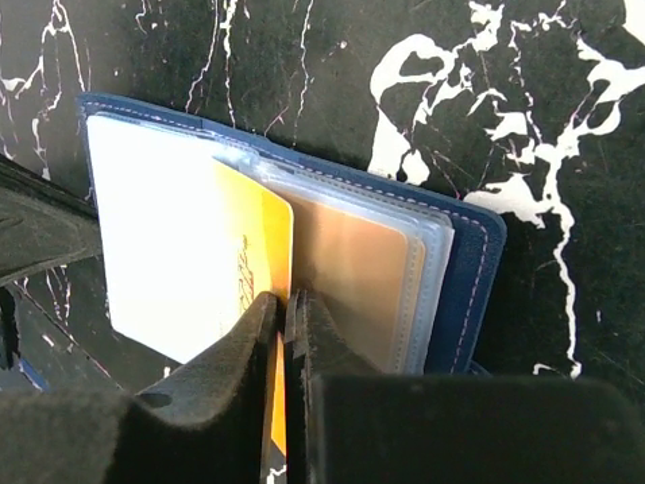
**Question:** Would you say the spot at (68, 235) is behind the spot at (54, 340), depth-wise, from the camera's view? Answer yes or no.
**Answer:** no

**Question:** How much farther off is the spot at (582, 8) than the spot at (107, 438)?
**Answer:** about 6.8 cm

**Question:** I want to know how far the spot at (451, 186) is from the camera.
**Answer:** about 12.9 cm

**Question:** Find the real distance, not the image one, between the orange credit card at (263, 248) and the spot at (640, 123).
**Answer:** about 9.7 cm

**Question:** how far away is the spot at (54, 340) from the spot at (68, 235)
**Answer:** about 13.8 cm

